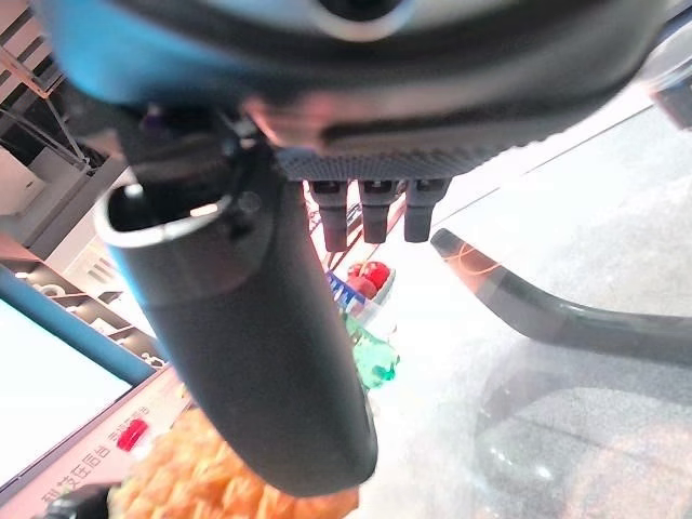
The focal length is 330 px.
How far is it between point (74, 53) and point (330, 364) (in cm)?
6.8

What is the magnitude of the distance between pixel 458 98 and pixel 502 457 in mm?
192

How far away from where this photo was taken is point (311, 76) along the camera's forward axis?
0.044 m

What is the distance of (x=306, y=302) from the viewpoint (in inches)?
2.57

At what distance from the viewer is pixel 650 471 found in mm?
123

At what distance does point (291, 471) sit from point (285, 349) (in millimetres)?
40

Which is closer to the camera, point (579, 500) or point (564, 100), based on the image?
point (564, 100)

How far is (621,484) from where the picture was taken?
0.128 meters

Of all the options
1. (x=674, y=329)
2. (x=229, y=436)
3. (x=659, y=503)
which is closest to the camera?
(x=229, y=436)

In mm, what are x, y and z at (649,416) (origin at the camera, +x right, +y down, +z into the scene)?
(133, 63, 138)

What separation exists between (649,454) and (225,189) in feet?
0.604

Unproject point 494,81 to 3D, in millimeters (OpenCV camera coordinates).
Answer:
(22, -27, 46)

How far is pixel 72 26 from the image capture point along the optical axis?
0.040 m

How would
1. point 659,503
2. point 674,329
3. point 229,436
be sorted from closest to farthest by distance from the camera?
point 229,436
point 659,503
point 674,329

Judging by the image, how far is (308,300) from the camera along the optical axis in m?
0.066

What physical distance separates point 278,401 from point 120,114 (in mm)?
60

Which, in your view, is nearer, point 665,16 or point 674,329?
point 665,16

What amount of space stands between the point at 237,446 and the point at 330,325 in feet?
0.116

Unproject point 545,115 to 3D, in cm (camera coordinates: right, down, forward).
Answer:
(3.1, -2.4, 5.0)

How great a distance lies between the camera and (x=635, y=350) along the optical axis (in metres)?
0.167

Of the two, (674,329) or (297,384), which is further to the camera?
(674,329)

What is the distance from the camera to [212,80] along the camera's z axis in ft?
0.146

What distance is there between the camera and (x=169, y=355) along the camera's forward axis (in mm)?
59
